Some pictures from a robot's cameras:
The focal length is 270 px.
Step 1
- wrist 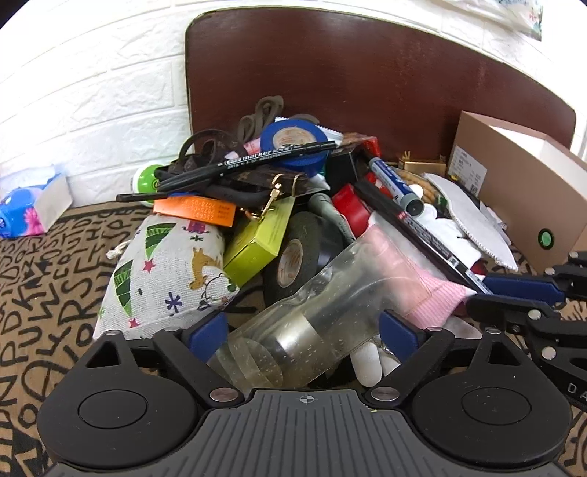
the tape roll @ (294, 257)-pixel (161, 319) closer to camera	pixel (161, 319)
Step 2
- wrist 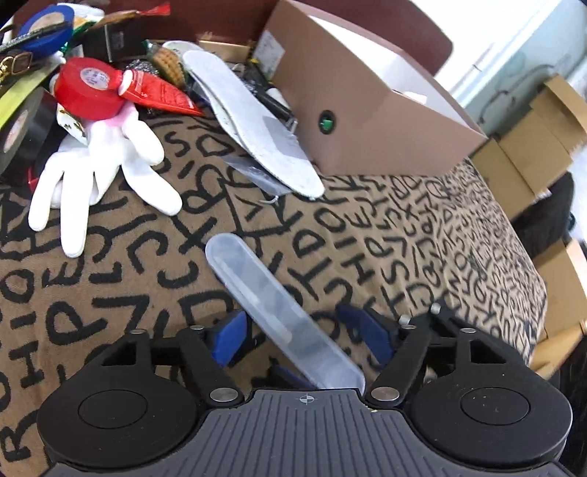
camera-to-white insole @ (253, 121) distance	24.0 cm
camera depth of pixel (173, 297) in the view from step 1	14.2 cm
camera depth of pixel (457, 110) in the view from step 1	35.4 cm
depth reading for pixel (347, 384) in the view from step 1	16.0 cm
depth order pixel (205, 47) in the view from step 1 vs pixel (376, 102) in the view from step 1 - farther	pixel (376, 102) in the view from step 1
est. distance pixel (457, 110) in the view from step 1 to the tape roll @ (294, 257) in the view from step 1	38.2 cm
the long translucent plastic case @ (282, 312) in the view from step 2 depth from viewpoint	17.0 cm
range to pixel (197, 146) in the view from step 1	25.7 cm
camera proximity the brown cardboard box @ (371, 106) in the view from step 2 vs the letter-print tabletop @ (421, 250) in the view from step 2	the brown cardboard box
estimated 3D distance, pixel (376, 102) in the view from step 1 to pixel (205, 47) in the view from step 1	24.4 cm
